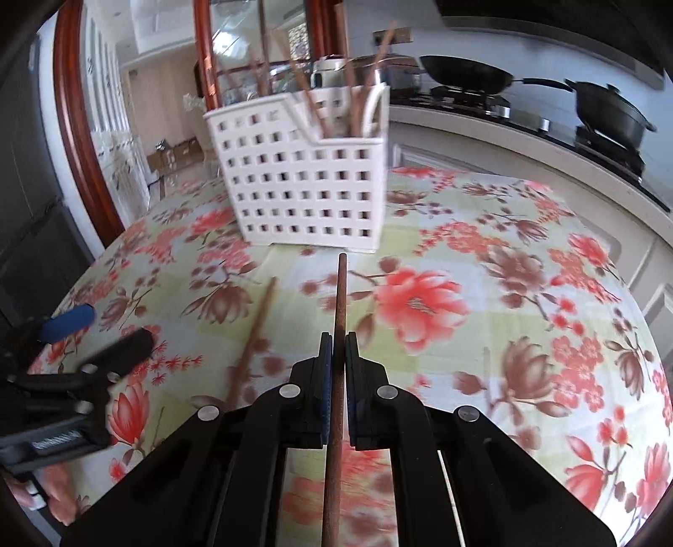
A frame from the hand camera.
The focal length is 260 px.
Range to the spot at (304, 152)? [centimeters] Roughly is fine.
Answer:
19 cm.
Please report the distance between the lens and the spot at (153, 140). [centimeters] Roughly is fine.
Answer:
380 cm.
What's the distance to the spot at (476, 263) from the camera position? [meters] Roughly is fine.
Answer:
0.22 m.
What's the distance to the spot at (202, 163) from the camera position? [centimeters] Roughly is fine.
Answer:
368 cm.
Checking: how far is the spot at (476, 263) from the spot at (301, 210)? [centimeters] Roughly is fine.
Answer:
17 cm.
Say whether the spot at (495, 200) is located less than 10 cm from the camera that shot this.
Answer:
No.
